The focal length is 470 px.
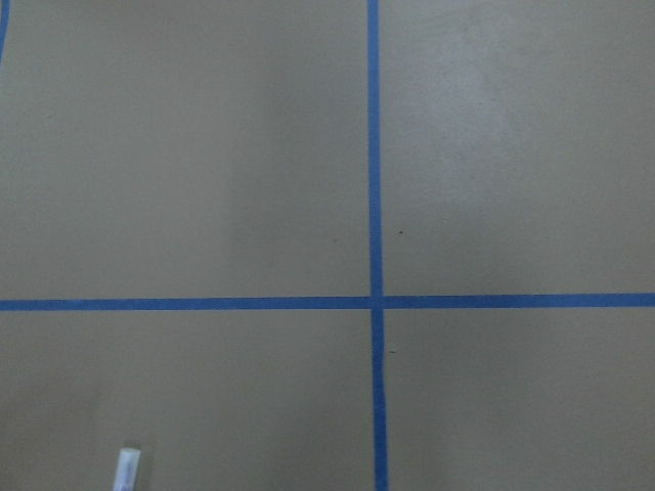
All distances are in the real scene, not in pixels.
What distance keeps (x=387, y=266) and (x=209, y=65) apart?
0.850 feet

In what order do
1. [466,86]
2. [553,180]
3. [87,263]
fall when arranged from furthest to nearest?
[87,263] → [466,86] → [553,180]

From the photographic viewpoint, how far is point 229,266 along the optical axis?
40.6 centimetres

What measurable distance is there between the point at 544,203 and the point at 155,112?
35.9 centimetres

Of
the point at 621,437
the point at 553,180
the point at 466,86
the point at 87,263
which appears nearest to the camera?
the point at 621,437

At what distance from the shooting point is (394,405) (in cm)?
36.0

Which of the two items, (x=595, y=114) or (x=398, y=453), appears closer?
(x=398, y=453)

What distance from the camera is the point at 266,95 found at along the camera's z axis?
43.6cm

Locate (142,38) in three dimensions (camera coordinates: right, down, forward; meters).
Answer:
(-0.186, -0.207, 0.474)

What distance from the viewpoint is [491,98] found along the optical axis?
39.8cm

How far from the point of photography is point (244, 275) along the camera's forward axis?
1.321ft

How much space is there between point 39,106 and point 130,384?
0.979 ft

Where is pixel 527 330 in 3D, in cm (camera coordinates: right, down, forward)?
(15.0, 6.6, 35.5)

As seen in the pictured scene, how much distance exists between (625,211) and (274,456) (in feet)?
1.083

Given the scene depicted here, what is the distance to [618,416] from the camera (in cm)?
33.2

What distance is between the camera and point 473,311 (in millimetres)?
365

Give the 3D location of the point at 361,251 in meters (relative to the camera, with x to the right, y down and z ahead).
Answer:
(0.028, 0.006, 0.390)

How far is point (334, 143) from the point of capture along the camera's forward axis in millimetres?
414

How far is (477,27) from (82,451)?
0.497 m

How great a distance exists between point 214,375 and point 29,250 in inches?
8.75

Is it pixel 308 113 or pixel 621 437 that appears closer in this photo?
pixel 621 437

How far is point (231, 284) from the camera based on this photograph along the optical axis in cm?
40.3

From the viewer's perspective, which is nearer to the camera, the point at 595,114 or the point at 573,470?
the point at 573,470
